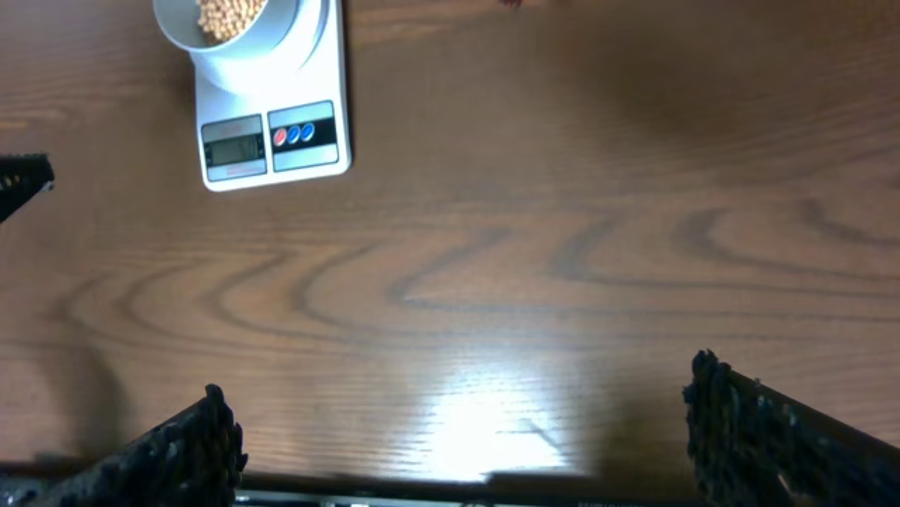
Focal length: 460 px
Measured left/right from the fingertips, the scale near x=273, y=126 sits 15.8 cm left.
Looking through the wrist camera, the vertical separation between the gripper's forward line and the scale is 0.3 cm up.
